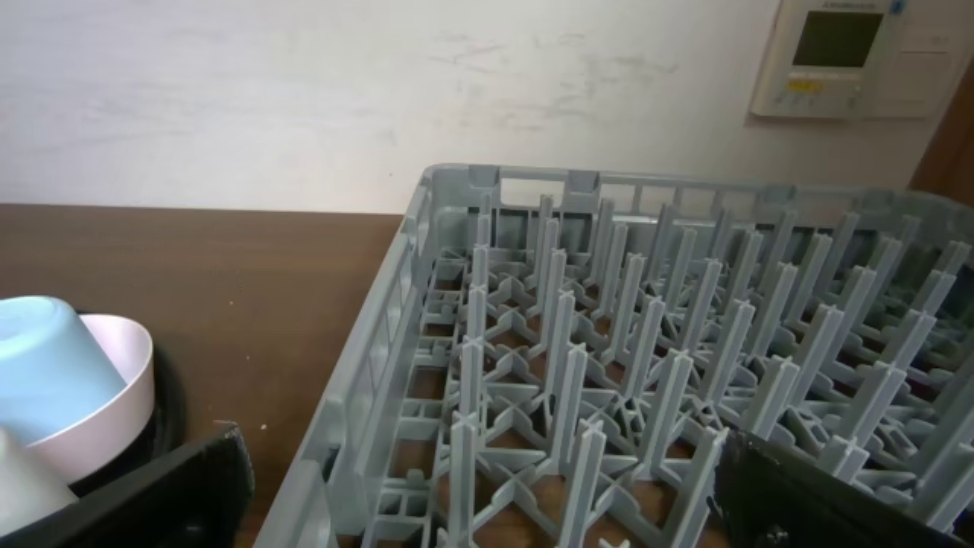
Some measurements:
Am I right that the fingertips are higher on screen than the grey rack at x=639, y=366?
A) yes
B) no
B
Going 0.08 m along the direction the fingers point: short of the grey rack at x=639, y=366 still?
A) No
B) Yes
B
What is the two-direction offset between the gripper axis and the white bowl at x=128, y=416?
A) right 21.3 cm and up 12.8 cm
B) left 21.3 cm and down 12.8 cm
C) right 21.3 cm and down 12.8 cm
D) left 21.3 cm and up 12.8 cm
B
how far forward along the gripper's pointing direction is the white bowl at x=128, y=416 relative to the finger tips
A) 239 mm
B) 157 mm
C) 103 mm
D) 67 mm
B
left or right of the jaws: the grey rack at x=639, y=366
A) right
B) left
A
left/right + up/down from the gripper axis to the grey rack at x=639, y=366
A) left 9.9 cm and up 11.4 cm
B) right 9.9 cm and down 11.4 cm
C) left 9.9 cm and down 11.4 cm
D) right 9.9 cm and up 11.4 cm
B
